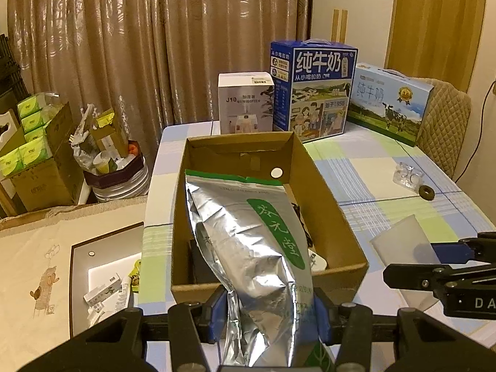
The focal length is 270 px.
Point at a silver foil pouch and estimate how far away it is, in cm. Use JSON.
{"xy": [249, 234], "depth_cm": 14.5}
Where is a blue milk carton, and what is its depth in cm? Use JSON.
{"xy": [312, 74], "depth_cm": 59.8}
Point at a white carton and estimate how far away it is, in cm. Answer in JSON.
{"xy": [245, 94], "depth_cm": 59.5}
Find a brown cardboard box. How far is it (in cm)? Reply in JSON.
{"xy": [247, 153], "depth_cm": 52.7}
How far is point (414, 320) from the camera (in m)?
0.082
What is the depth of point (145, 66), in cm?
128.8
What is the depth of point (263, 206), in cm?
16.8
